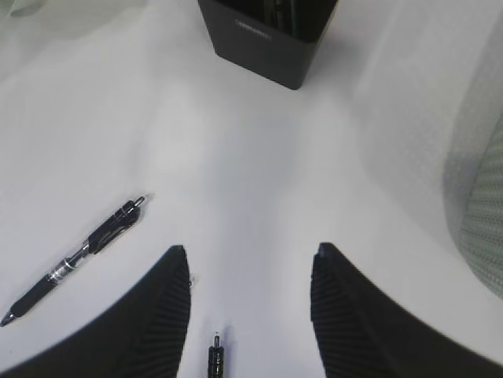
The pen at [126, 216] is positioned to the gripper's left.
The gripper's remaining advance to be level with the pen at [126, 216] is 0.16 meters.
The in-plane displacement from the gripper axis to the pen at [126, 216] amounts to 0.09 meters to the left and 0.08 meters down.
